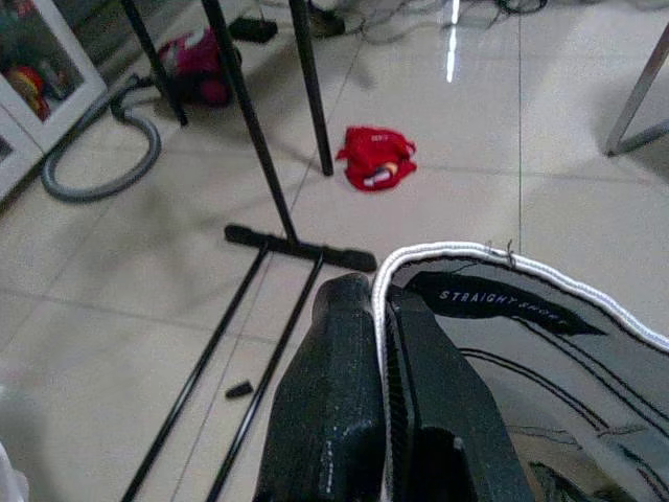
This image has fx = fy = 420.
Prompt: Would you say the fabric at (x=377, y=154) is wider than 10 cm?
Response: yes

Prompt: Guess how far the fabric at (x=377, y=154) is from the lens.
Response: In this image, the depth of the fabric at (x=377, y=154) is roughly 44.1 in.

